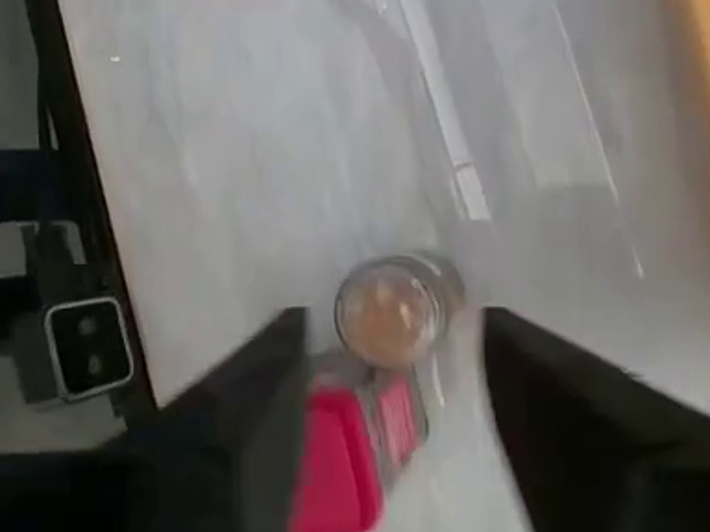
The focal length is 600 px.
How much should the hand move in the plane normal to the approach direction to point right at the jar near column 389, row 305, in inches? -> 0.2 inches right and 1.6 inches down
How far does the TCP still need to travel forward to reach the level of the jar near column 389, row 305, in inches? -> 3.4 inches
